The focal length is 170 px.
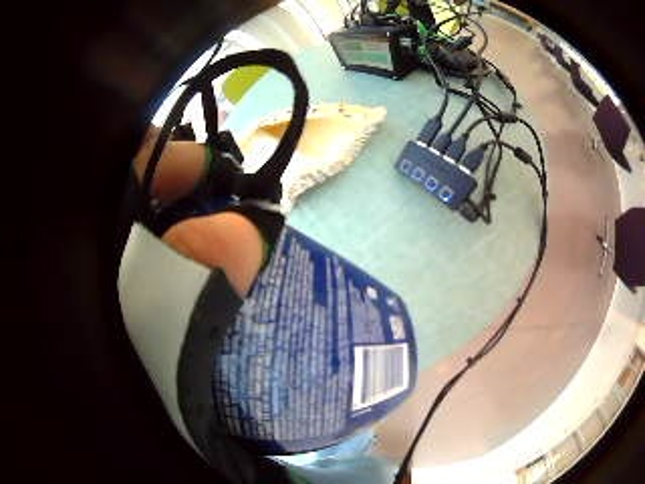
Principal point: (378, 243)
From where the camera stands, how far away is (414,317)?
19.8cm

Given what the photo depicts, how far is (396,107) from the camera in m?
0.189

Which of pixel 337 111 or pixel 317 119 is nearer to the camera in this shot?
pixel 337 111

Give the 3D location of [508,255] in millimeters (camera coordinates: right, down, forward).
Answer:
(173, 15, 173)

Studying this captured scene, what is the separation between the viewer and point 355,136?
196 millimetres

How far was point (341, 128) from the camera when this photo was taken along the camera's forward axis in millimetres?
197

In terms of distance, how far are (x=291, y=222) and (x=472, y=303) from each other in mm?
278

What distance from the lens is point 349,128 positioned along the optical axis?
0.643ft

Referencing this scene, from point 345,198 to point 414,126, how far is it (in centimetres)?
14.1

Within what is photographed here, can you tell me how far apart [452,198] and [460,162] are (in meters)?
0.039

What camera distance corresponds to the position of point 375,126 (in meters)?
0.190

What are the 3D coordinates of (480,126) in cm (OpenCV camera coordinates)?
(15.0, -17.3, 16.9)

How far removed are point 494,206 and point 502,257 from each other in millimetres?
66

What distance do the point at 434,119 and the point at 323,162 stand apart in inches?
5.86

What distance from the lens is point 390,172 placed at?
0.644ft

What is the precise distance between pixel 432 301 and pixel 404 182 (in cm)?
15.3

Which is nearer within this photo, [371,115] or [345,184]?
[371,115]

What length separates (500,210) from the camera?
0.172m

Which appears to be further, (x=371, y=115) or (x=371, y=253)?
(x=371, y=253)

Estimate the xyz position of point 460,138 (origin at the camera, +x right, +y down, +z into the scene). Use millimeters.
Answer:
(82, -105, 128)

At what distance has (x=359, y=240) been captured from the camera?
0.677 ft
